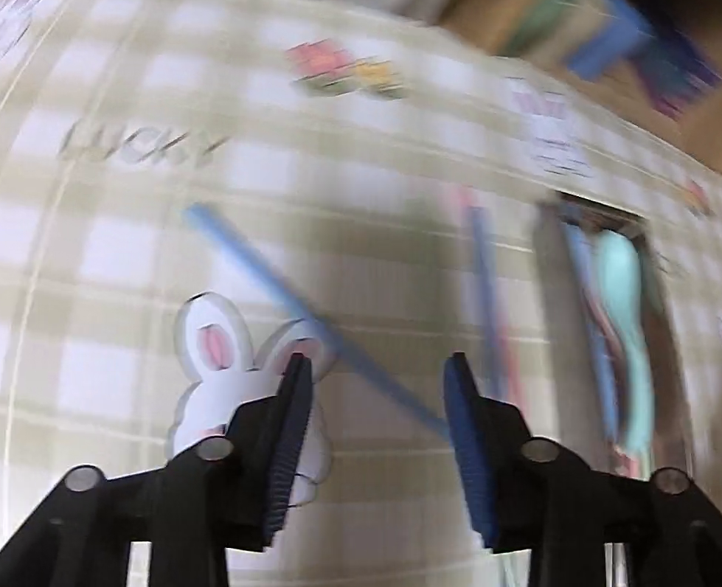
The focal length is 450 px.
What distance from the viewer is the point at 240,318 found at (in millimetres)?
204

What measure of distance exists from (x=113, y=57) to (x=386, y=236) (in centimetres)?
20.6

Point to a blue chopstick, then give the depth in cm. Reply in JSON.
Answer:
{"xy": [316, 318], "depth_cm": 21.6}

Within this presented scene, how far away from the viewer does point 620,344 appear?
248 millimetres

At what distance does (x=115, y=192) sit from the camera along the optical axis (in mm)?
201

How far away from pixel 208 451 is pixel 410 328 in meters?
0.163

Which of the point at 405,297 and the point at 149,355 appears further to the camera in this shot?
the point at 405,297

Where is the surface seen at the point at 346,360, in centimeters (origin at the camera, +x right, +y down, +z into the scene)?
(-0.7, 3.2, 21.4)

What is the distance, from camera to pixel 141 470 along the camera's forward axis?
16.4cm

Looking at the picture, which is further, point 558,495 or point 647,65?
point 647,65

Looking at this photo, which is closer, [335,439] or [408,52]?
[335,439]

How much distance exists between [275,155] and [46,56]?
0.173 metres

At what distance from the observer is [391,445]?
0.206 meters

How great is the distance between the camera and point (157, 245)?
20.1cm

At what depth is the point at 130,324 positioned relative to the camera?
0.604 ft

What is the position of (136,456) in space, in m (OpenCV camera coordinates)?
(-0.094, 0.070, 0.166)

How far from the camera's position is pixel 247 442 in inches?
3.30

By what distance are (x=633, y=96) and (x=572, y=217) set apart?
404mm
